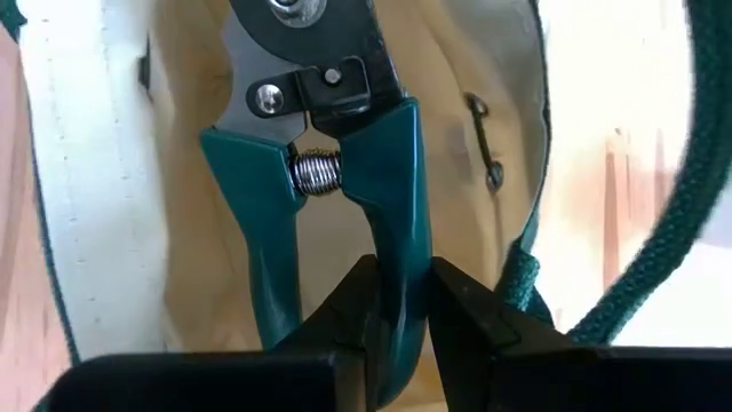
Depth order question: does the spot at (168, 103) come after the spot at (286, 292) going away from the camera?

Yes

Depth order question: does the spot at (613, 268) come after the spot at (270, 155) going away from the camera?

Yes

Depth order question: does the shears at (394, 223) come after the spot at (7, 319) going away from the camera?

No

Depth order question: does the spot at (359, 165) come after the spot at (164, 160) going away from the camera?

No

